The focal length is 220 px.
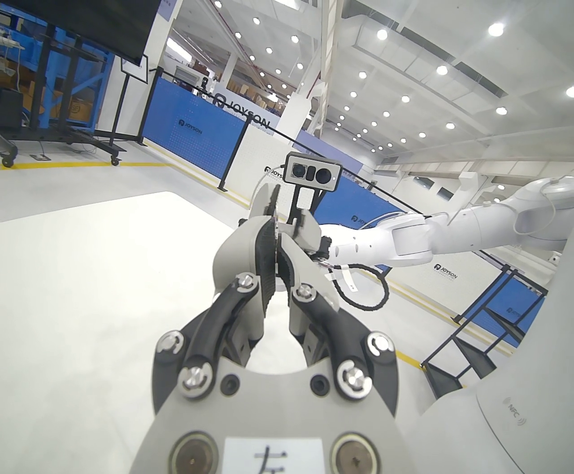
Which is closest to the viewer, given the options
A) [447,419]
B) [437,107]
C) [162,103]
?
[447,419]

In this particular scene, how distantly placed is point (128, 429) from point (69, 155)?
2919 millimetres

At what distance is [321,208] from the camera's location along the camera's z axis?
11.459ft

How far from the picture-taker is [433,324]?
3206 millimetres

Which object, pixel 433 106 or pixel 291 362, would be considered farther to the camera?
pixel 433 106

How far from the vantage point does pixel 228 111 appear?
133.72 inches

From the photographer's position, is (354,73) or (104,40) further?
(354,73)

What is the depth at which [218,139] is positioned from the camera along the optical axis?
337.4 centimetres

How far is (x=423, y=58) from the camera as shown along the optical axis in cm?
338.1

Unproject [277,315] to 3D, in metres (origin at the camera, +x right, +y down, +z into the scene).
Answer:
(-0.004, 0.182, 0.503)

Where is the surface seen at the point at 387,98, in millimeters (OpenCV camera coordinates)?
(2578, -3335, 4956)

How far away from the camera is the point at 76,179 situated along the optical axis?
5.881ft

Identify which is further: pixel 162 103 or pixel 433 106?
pixel 433 106

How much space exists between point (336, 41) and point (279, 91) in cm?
293.2

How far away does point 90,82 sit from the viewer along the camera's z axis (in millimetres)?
2331

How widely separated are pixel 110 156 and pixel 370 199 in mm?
3624

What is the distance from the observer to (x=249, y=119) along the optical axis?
3182 millimetres

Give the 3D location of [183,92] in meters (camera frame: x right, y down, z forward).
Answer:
(-1.504, -2.266, 3.246)

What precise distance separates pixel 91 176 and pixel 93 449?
2.539 meters

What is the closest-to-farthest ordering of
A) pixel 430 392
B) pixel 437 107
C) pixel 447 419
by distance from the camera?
1. pixel 447 419
2. pixel 430 392
3. pixel 437 107

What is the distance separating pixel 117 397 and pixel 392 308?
329.6cm

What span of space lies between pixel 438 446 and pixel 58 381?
0.537m

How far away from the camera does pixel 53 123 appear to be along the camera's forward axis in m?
2.152
